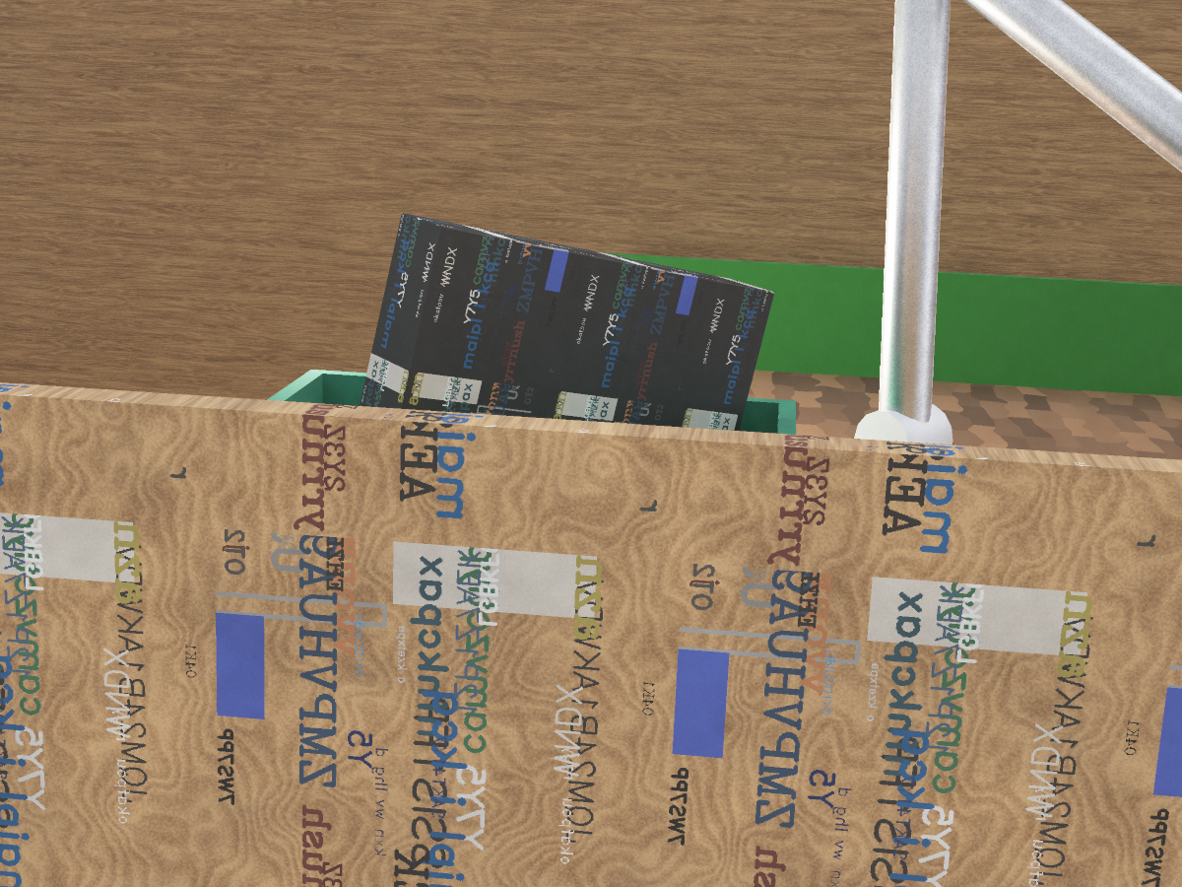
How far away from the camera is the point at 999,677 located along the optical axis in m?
0.62

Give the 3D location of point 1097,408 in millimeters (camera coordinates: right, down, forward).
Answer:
(738, -51, 2435)

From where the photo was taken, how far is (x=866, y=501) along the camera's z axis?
609 mm

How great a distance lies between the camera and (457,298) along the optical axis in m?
1.11

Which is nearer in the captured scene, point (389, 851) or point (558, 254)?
point (389, 851)

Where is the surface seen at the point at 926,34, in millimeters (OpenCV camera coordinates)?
(266, -324, 1327)

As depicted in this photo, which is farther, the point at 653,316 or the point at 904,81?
the point at 904,81

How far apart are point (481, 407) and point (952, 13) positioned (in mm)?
3171

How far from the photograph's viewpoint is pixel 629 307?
120.1cm

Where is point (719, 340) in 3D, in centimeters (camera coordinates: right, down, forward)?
(9.7, -7.8, 126.0)

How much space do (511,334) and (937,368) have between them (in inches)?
60.91

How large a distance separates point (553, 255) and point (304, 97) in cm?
331.7

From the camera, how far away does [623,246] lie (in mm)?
4259

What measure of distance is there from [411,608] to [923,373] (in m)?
0.83

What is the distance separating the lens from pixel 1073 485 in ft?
1.97

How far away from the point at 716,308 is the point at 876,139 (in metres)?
2.98

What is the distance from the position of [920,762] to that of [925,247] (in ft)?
2.62

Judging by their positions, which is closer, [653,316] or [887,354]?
[653,316]

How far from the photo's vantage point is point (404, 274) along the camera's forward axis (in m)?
1.12

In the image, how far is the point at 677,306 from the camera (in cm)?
122.7

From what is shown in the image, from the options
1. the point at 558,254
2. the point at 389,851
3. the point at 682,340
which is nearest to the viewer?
the point at 389,851

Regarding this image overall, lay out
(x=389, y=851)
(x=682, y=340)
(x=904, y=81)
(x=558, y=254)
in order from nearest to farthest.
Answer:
(x=389, y=851) < (x=558, y=254) < (x=682, y=340) < (x=904, y=81)

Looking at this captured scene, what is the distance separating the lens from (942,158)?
135.9 centimetres
